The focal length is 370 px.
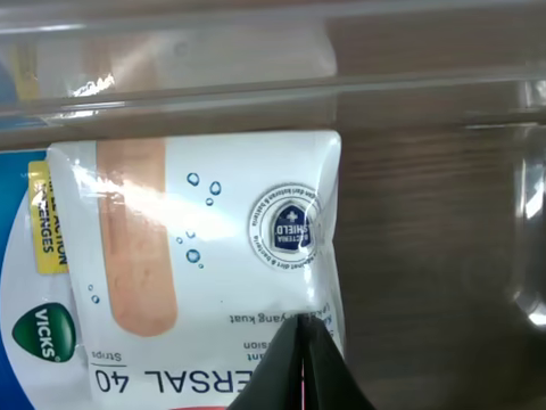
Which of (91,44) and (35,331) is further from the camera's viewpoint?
(91,44)

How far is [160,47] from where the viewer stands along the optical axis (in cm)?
14.4

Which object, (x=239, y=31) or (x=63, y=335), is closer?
(x=63, y=335)

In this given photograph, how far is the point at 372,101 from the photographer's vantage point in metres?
0.136

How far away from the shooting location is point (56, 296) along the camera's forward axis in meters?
0.112

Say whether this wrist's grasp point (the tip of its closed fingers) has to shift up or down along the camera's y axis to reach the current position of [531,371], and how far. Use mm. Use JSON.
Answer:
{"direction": "down", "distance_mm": 34}

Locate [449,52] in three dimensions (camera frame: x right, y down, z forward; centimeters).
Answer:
(6.6, -5.6, 13.1)

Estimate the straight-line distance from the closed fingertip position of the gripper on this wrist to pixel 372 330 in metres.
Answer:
0.061

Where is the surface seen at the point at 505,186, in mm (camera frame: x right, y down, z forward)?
(89, -7, 133)

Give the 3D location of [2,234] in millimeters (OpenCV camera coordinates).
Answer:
(-77, 8, 113)

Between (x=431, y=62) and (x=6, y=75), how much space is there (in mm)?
162

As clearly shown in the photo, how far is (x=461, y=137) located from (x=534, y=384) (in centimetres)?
10.5

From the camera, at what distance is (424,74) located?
13.2 cm

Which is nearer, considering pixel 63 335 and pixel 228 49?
pixel 63 335

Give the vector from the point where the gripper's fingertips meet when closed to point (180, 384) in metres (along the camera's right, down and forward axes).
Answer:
(-0.033, 0.014, 0.006)

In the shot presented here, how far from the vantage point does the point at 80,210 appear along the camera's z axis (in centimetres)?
10.2

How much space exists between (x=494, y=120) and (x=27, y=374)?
178 millimetres

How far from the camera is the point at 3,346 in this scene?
118 millimetres

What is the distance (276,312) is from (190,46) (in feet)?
0.346

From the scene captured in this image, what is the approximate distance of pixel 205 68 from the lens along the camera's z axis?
143 millimetres

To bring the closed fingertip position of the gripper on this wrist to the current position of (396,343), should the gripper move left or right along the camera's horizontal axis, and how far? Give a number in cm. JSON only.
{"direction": "right", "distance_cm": 4.2}

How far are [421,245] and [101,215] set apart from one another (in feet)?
0.361

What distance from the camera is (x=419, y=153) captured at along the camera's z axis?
0.135 metres

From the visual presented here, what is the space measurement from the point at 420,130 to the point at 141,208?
0.100 meters

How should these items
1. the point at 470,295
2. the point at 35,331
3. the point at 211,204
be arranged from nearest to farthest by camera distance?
the point at 211,204 → the point at 35,331 → the point at 470,295

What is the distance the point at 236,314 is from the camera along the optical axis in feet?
0.311

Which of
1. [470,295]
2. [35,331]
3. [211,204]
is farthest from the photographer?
[470,295]
